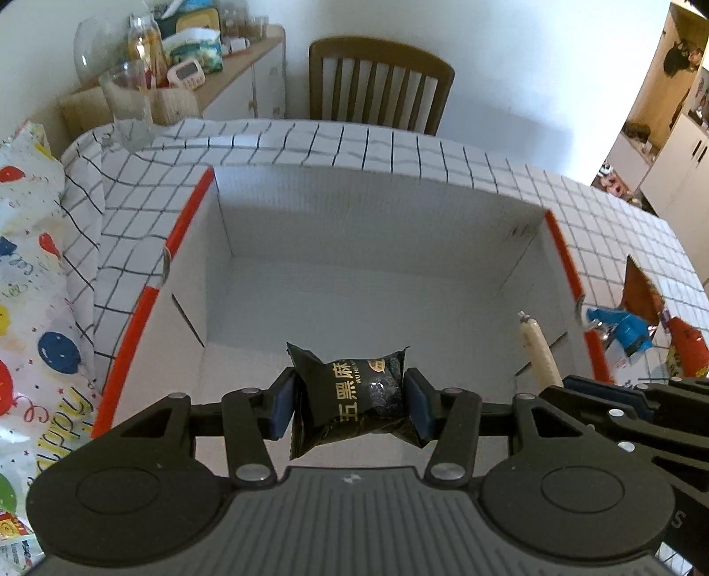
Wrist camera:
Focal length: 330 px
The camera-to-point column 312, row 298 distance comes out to 27.9 cm.
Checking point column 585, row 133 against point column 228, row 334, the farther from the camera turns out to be point column 585, row 133.
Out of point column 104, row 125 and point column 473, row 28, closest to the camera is point column 104, row 125.
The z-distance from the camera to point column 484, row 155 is 45.1 cm.
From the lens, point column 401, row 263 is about 29.1 cm away.
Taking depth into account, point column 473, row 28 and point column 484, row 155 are 64.5 cm apart.
